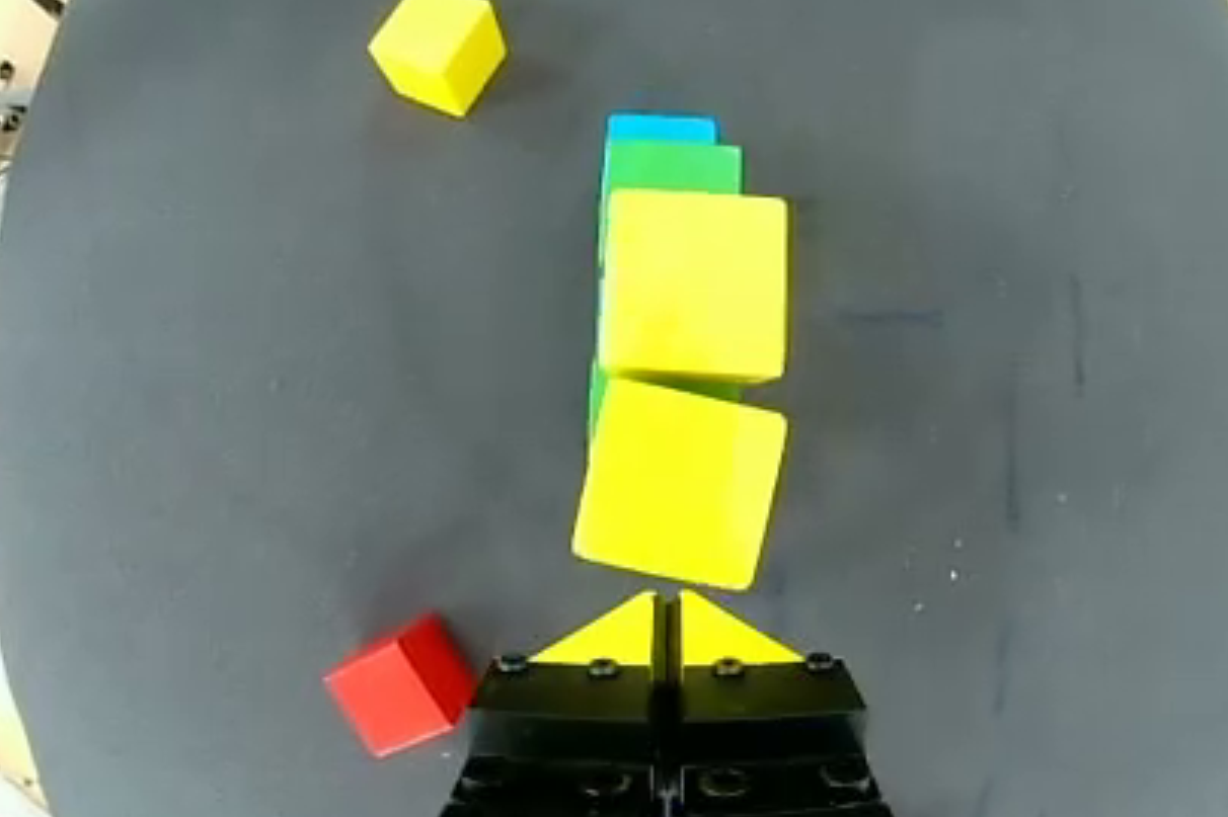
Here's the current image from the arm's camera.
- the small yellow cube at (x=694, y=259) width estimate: 2.9 centimetres
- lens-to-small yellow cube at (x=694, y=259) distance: 10.1 centimetres
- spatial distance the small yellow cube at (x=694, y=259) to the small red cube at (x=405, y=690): 14.0 centimetres
